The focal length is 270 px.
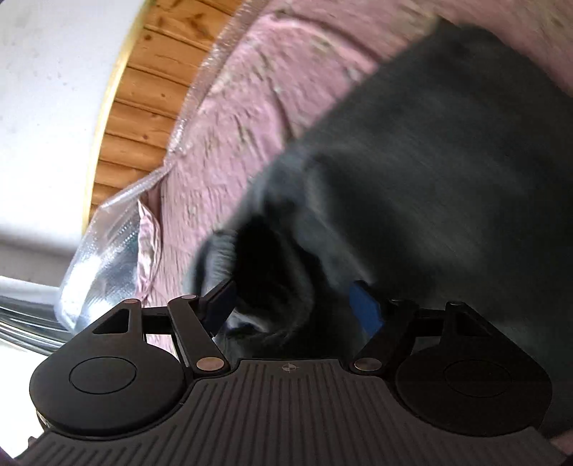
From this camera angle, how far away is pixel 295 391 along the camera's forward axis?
0.055 metres

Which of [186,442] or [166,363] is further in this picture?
[166,363]

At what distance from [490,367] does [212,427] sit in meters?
0.073

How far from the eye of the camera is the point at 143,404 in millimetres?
46

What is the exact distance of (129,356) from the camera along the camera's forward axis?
60mm

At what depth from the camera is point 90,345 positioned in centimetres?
6.0

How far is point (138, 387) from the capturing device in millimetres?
51

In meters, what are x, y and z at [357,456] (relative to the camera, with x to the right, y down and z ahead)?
(0.012, 0.039, 0.037)

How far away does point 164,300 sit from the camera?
574 millimetres

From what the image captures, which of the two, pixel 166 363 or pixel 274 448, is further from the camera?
pixel 166 363

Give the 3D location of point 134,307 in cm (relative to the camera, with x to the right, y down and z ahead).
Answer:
(-5.8, 2.2, 8.4)

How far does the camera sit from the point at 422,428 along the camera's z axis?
41mm

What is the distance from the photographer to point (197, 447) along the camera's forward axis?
3.9cm

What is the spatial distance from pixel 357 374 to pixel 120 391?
60 millimetres

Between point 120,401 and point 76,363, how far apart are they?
0.84 inches

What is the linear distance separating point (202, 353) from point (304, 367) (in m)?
0.028

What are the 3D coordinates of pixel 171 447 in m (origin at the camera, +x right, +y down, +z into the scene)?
(-0.024, 0.039, 0.037)

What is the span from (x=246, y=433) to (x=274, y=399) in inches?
0.45

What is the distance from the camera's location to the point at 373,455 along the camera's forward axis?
0.121ft
